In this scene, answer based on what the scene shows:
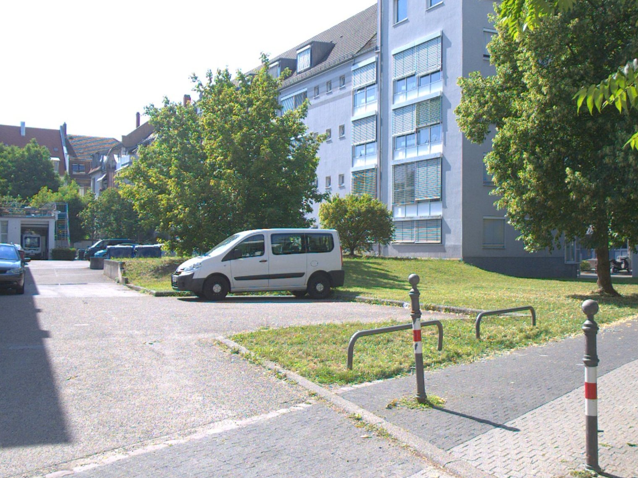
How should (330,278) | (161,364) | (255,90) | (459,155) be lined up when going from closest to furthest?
1. (161,364)
2. (330,278)
3. (255,90)
4. (459,155)

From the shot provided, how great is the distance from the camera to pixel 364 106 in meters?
42.2

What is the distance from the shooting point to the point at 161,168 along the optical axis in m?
29.7

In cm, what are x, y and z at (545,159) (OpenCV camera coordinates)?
(590, -198, 1758)

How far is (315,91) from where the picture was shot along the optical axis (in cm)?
4750

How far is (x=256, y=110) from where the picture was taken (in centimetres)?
2728

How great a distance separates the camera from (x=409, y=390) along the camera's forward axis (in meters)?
6.33

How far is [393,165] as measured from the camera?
129 feet

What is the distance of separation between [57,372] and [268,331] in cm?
331

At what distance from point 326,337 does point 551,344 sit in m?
3.26

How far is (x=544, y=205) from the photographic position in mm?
18191

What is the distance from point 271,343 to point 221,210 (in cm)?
1801

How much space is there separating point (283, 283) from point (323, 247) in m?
1.60

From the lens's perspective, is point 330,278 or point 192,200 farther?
point 192,200

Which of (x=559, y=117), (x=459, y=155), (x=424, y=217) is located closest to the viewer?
(x=559, y=117)

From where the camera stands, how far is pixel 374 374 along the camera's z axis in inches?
280

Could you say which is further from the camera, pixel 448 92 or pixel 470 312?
pixel 448 92

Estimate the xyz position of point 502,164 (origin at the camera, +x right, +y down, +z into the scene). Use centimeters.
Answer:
(548, -214, 2020)

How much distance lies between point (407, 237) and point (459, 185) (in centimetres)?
495

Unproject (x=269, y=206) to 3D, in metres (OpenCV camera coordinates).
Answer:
(-1.97, -1.26, 27.16)

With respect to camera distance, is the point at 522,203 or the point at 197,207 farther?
the point at 197,207

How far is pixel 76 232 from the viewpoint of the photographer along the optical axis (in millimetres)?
75864

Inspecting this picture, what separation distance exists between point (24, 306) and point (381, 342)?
10.1m
